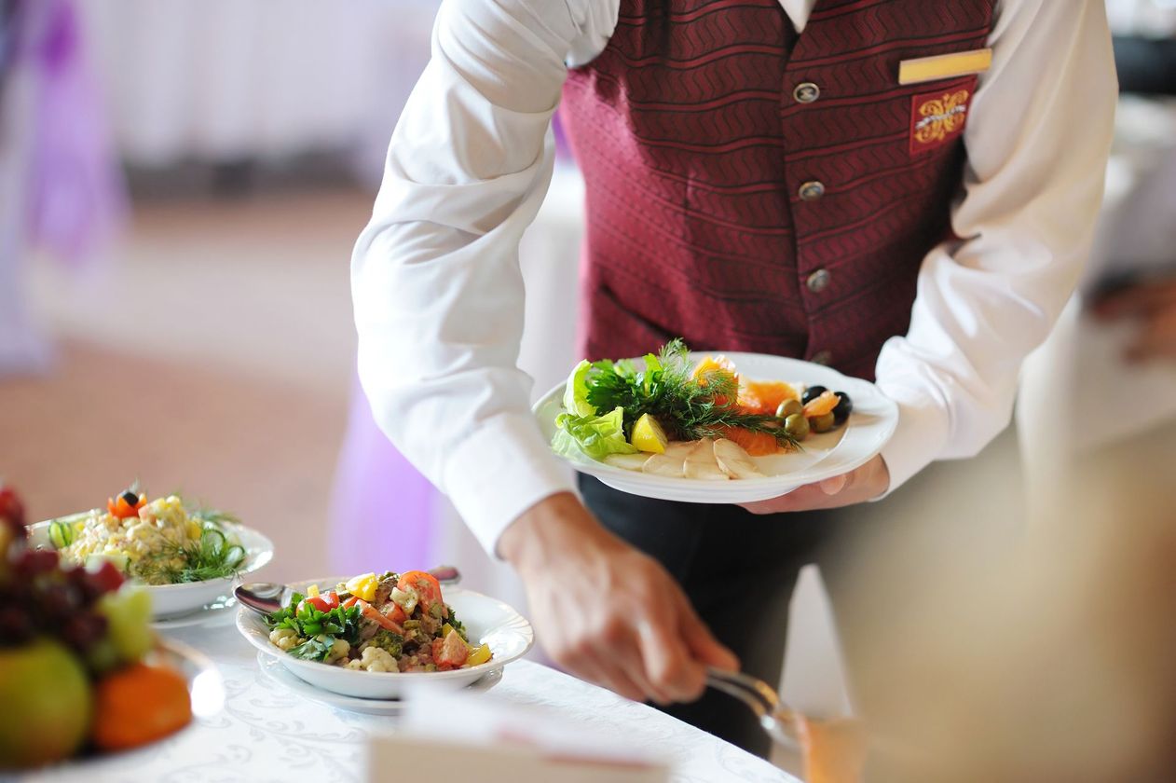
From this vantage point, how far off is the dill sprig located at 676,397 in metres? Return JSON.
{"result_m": 1.63}

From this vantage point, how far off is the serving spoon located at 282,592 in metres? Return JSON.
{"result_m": 1.54}

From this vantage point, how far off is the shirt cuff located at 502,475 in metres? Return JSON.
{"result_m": 1.38}

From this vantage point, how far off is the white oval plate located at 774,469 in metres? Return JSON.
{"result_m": 1.59}

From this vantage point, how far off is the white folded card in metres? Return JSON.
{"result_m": 1.17}

